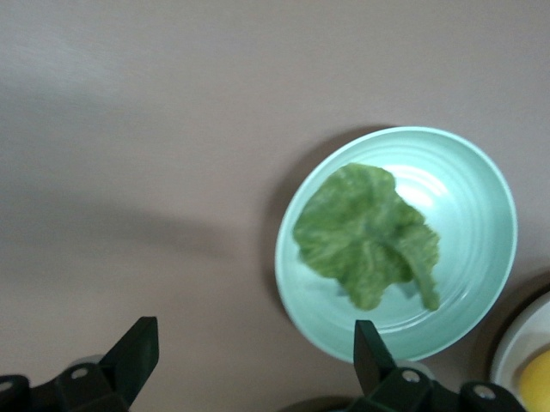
- What is the distance between pixel (265, 257) and pixel (463, 301), measured point to point? [cm] A rough figure will do. Tell me briefly.
- Somewhere around 18 centimetres.
- please estimate depth for pixel (170, 229)
[cm] A rough figure will do. Answer in a sentence.
- That's 26 centimetres.
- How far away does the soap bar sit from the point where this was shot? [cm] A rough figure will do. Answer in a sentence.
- The camera can't see the soap bar from here.
